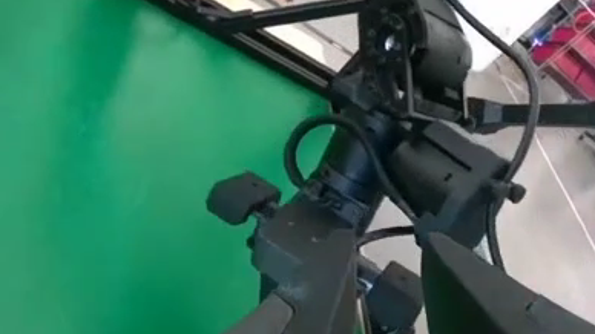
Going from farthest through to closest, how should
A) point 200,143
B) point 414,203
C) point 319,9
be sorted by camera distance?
point 319,9 > point 200,143 > point 414,203

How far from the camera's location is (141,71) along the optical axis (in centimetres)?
61.4

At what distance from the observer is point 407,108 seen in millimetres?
316

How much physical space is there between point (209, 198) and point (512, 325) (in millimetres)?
359

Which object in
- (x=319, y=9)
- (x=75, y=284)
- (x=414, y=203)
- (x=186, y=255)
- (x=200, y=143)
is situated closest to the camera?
(x=414, y=203)

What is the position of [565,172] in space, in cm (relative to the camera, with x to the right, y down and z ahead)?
(254.3, 5.1, 449.1)

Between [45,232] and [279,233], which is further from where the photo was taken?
[45,232]

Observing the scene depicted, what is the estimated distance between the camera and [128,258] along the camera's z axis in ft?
1.478

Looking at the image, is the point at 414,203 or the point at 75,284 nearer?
the point at 414,203

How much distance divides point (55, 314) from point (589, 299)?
3.605 m

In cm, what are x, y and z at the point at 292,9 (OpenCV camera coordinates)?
(-0.6, -23.3, 74.0)

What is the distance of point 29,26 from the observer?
55.3cm

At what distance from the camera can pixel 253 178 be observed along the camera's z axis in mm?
426

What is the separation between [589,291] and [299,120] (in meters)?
3.332

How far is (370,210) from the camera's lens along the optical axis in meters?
0.365

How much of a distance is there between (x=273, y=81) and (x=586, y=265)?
11.738 ft

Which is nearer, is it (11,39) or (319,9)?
(11,39)

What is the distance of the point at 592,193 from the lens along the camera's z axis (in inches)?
180.94

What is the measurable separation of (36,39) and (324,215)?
1.272 feet

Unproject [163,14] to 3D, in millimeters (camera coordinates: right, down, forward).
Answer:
(-186, -214, 716)

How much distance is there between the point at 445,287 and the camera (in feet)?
0.272

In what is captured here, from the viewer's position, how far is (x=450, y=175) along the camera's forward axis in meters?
0.300

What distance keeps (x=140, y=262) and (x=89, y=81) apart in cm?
21.9
